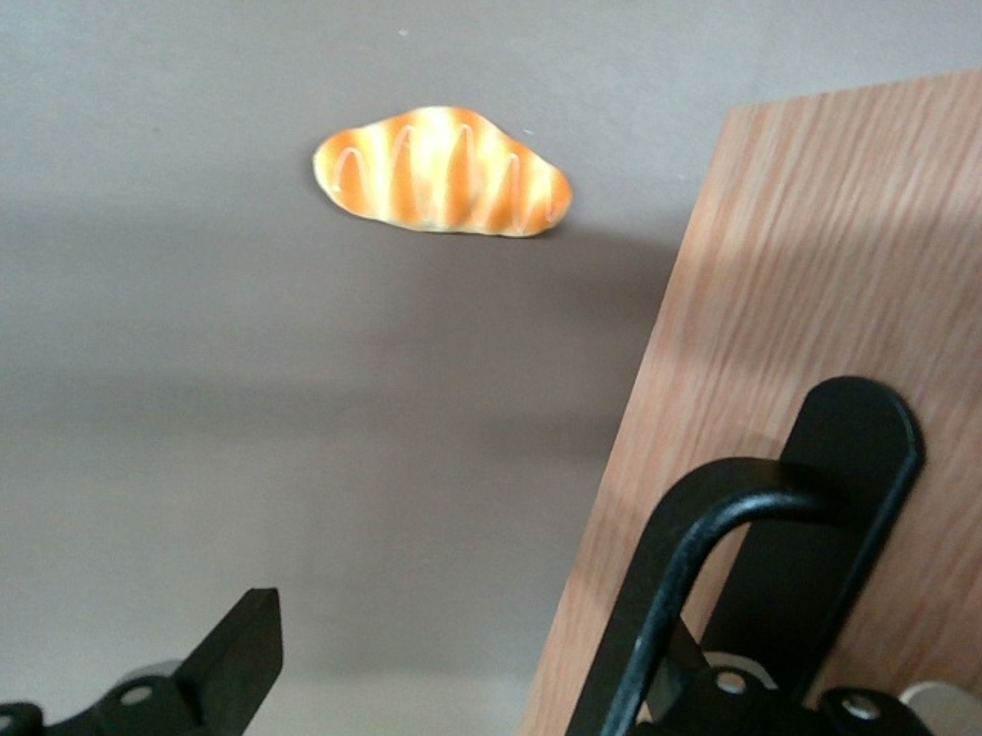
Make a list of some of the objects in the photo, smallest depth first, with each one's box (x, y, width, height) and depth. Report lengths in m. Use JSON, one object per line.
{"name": "wooden board with black handle", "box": [520, 71, 462, 665], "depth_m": 0.136}
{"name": "toy bread loaf", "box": [313, 107, 259, 129], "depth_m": 0.293}

